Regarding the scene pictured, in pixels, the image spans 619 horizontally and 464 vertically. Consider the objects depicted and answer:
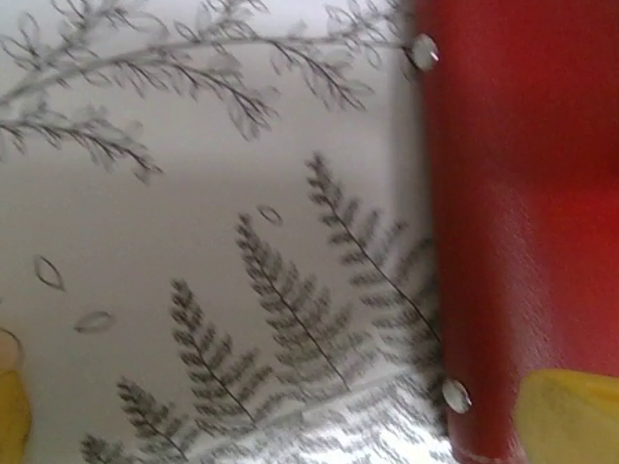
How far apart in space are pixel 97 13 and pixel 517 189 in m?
0.09

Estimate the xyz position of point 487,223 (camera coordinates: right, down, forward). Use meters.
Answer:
(0.036, -0.002, 0.110)

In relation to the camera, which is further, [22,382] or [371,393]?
[371,393]

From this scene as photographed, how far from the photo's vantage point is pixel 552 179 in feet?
0.37

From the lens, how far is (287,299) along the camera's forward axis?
0.369 feet

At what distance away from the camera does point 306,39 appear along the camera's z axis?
10.9 centimetres

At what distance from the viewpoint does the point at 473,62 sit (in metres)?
0.11

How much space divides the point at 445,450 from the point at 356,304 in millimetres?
43

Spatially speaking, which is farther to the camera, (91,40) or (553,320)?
(553,320)

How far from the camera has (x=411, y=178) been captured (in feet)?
0.40

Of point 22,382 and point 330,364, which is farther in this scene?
point 330,364

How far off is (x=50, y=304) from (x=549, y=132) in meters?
0.10

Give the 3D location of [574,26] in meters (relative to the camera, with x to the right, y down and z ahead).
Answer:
(0.057, -0.044, 0.114)

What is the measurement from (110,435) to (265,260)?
0.145 feet

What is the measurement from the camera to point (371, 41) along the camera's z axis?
11.4 centimetres

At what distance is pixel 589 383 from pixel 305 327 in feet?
0.17

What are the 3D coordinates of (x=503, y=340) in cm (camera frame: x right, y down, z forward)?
(4.1, 2.3, 11.7)

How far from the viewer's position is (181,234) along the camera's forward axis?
10.3 cm

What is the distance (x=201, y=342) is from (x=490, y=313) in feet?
0.20

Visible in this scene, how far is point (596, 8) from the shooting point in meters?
0.12

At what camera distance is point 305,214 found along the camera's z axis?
11.2cm
